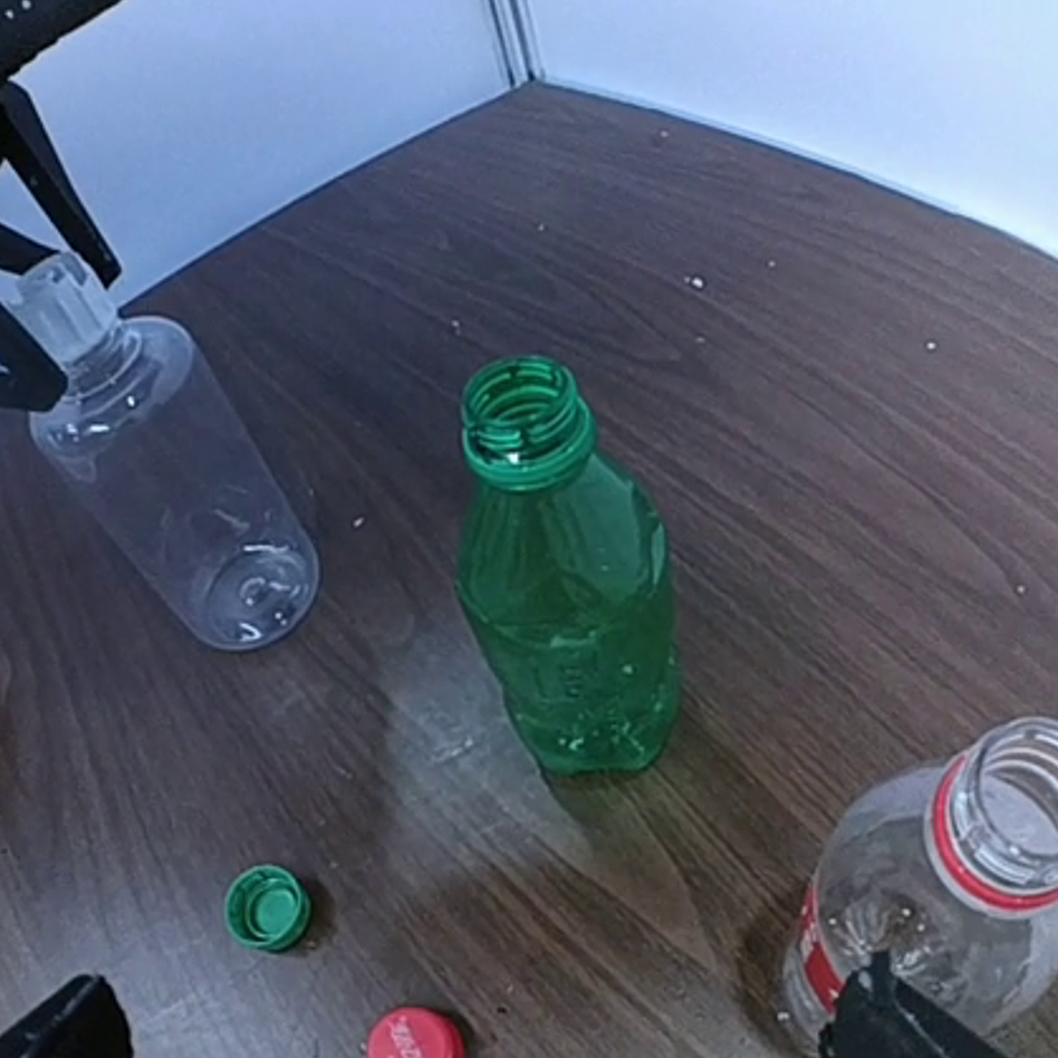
Q: Suppose a tracker confused the two and placed the green bottle at (564, 556) at the white cap at (64, 306)'s location. In the image, is its error toward the left or right?
A: left
Q: If the aim is to nudge the green bottle at (564, 556) so it ends up further from the white cap at (64, 306), should the gripper contact the green bottle at (564, 556) on its right or left side from the camera's perspective?
A: left
Q: To fill a windowsill from end to end, which would you need a smaller number of, the red cap at (417, 1049) or the green bottle at (564, 556)?
A: the green bottle
